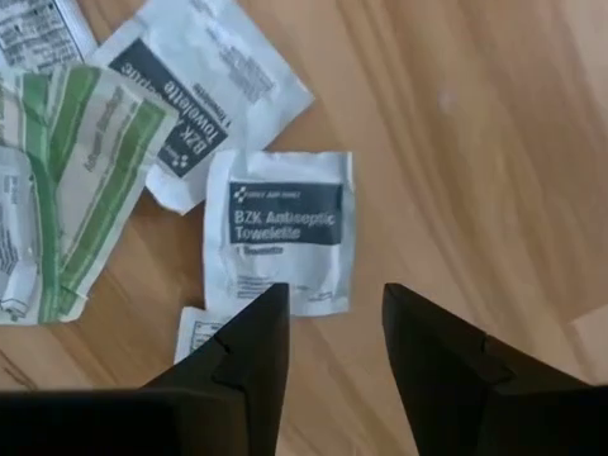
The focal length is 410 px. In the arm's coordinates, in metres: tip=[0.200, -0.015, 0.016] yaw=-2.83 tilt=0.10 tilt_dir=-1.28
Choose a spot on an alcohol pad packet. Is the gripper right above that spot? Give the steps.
Alcohol pad packet: at (279, 203)
Spot straight below the gripper: (335, 260)
Gap right in the image ≈ -0.019 m
Gap up in the image ≈ 0.020 m
Image right, in the arm's axes = (cos(yaw), sin(yaw)) = (cos(-2.83), sin(-2.83)) = (-0.952, -0.307)
Image up, in the arm's axes = (-sin(yaw), cos(yaw)) = (0.307, -0.952)
Move = gap right × image right + gap up × image up = -0.019 × (-0.952, -0.307) + 0.020 × (0.307, -0.952) = (0.024, -0.013) m
Goal = tip + move = (0.200, -0.015) + (0.024, -0.013) = (0.224, -0.028) m
Distance to move = √(0.024² + (-0.013)²) = 0.027 m
Lined up (within 0.02 m)? 0.027 ≥ 0.02, so no
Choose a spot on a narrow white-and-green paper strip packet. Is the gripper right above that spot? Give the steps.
Narrow white-and-green paper strip packet: at (88, 122)
Spot straight below the gripper: (335, 260)
Gap right in the image ≈ -0.074 m
Gap up in the image ≈ 0.045 m
Image right, in the arm's axes = (cos(yaw), sin(yaw)) = (cos(-2.83), sin(-2.83)) = (-0.952, -0.307)
Image up, in the arm's axes = (-sin(yaw), cos(yaw)) = (0.307, -0.952)
Move = gap right × image right + gap up × image up = -0.074 × (-0.952, -0.307) + 0.045 × (0.307, -0.952) = (0.084, -0.020) m
Goal = tip + move = (0.200, -0.015) + (0.084, -0.020) = (0.284, -0.035) m
Distance to move = √(0.084² + (-0.020)²) = 0.086 m
Lined up (within 0.02 m)? 0.086 ≥ 0.02, so no
